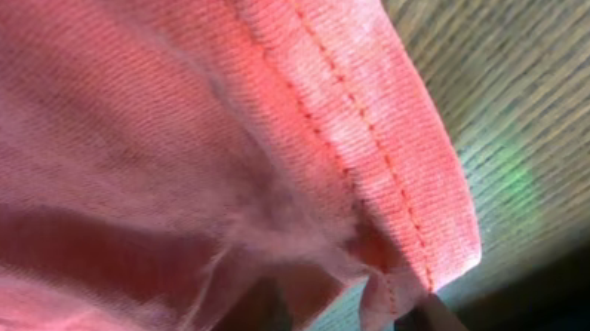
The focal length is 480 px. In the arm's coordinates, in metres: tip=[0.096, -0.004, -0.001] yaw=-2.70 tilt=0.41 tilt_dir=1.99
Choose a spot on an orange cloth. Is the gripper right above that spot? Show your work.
Orange cloth: pixel (156, 135)
Going straight down, the gripper lands at: (337, 268)
Gap right in the image ≈ -0.029 m
Gap up in the image ≈ 0.038 m
Image right, in the arm's axes = (cos(yaw), sin(yaw)) = (cos(-2.70), sin(-2.70)) = (-0.904, -0.427)
Image up, in the arm's axes = (-sin(yaw), cos(yaw)) = (0.427, -0.904)
Move = gap right × image right + gap up × image up = -0.029 × (-0.904, -0.427) + 0.038 × (0.427, -0.904) = (0.042, -0.022) m
Target = tip + move = (0.096, -0.004) + (0.042, -0.022) = (0.138, -0.026) m
Length of the move = √(0.042² + (-0.022)²) = 0.047 m
Lined up (within 0.02 m)? 0.047 ≥ 0.02, so no
